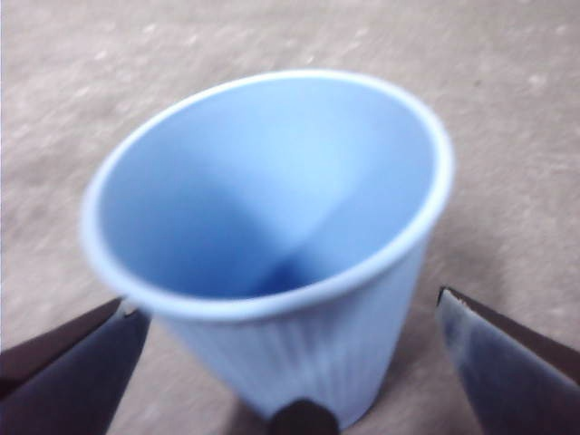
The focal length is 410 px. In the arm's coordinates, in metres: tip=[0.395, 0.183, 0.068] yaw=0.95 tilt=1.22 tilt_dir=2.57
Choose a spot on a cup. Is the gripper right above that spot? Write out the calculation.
Cup: at (271, 209)
Going straight down, the gripper lands at: (309, 371)
Offset right in the image ≈ -0.008 m
Offset up in the image ≈ 0.030 m
Image right, in the arm's axes = (cos(yaw), sin(yaw)) = (cos(0.95), sin(0.95)) = (0.582, 0.813)
Image up, in the arm's axes = (-sin(yaw), cos(yaw)) = (-0.813, 0.582)
Move = offset right * image right + offset up * image up = -0.008 * (0.582, 0.813) + 0.030 * (-0.813, 0.582) = (-0.029, 0.011) m
New position = tip + move = (0.395, 0.183) + (-0.029, 0.011) = (0.366, 0.194) m
Distance to move = sqrt((-0.029)^2 + 0.011^2) = 0.031 m
Lined up (within 0.02 m)? 0.031 >= 0.02, so no
